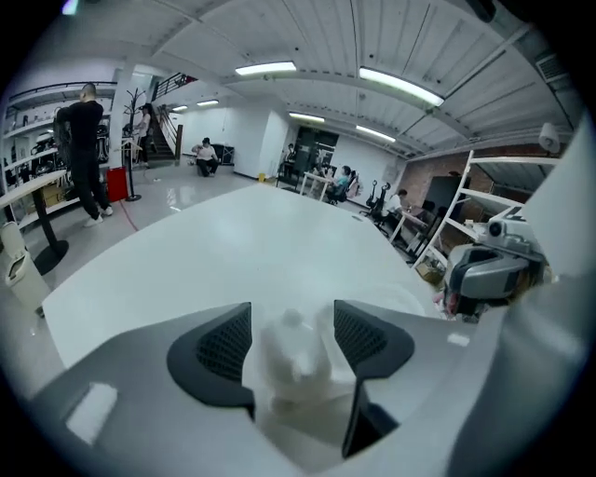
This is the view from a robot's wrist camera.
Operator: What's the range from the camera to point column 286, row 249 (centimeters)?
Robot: Roughly 26.7 cm
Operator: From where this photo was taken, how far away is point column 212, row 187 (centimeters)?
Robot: Roughly 292.2 cm
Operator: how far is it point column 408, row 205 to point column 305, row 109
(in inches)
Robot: Roughly 172.4 in
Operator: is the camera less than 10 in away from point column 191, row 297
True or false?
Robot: True
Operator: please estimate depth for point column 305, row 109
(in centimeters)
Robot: Roughly 361.2 cm
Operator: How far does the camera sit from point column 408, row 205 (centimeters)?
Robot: Roughly 339.6 cm
